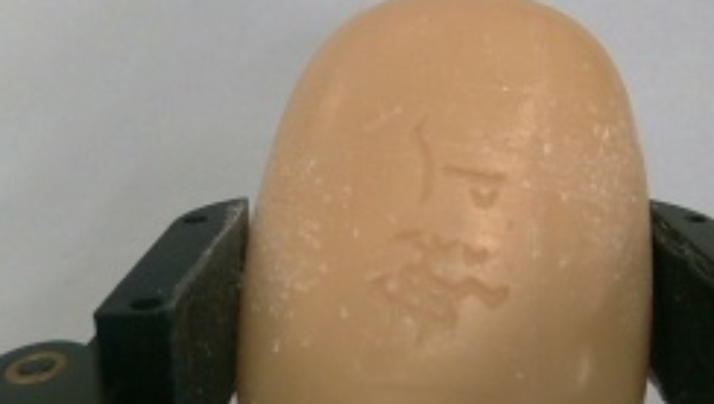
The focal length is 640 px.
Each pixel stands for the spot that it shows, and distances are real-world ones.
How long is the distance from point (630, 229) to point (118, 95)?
142mm

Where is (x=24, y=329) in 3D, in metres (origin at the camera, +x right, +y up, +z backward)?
(-0.081, -0.031, -0.158)

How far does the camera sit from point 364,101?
0.283 feet

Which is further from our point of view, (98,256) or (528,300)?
(98,256)

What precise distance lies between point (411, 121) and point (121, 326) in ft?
0.138

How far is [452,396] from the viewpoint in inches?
2.71

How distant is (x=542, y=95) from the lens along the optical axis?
83 millimetres

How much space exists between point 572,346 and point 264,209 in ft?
0.146

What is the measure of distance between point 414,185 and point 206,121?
11.0 centimetres

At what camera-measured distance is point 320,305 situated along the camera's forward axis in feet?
0.251

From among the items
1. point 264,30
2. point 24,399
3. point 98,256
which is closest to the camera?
point 24,399

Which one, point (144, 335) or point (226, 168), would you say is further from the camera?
point (226, 168)

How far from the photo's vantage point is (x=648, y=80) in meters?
0.178

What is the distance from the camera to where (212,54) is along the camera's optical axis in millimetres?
182

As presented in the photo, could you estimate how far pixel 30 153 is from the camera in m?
0.173

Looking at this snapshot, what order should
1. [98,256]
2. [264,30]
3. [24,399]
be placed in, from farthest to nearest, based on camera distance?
[264,30], [98,256], [24,399]

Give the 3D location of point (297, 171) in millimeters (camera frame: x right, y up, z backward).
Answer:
(-8, 4, -87)

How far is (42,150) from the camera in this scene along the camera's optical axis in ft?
0.567

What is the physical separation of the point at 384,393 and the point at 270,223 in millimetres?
29

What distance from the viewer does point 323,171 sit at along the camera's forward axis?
8.4cm

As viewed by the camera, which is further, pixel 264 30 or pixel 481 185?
pixel 264 30

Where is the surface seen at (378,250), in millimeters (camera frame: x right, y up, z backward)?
(3, -6, -76)
